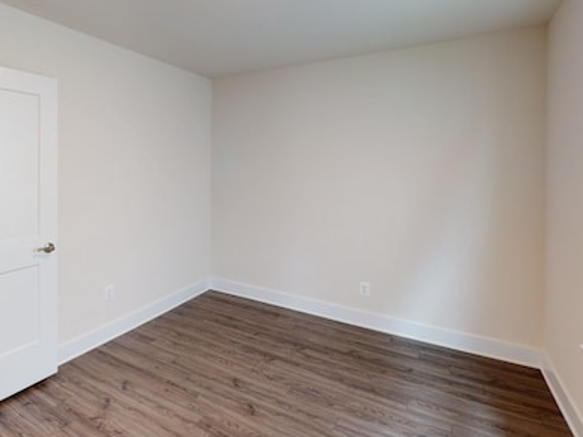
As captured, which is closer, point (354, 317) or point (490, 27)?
point (490, 27)

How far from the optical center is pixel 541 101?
9.49 feet

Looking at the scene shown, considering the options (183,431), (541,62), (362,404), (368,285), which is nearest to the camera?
(183,431)

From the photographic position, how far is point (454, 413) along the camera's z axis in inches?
95.3

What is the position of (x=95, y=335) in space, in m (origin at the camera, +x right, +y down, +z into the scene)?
(-1.64, 0.97, 2.71)

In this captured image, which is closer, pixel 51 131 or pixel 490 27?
pixel 51 131

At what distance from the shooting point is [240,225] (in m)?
4.07

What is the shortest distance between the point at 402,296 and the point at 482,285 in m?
0.60

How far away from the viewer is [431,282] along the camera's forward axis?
331 cm

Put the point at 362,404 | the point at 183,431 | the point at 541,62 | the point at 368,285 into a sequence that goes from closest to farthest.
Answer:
the point at 183,431, the point at 362,404, the point at 541,62, the point at 368,285

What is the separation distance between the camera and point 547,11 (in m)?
2.59

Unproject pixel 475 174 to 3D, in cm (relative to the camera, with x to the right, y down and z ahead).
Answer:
(139, -36, 311)

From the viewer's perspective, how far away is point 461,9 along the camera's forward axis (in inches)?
98.0

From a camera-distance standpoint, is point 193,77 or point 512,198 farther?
point 193,77

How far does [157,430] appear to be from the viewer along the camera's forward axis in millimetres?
1946

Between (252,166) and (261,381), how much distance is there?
7.37 ft

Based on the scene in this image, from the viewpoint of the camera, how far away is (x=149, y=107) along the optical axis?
3.18 metres

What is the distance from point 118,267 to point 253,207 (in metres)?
1.62

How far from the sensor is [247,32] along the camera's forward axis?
264cm

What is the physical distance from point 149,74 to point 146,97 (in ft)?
0.74

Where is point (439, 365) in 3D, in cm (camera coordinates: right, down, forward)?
(105, 110, 298)

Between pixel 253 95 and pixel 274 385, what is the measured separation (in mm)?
2856

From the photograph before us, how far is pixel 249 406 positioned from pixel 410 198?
213 cm
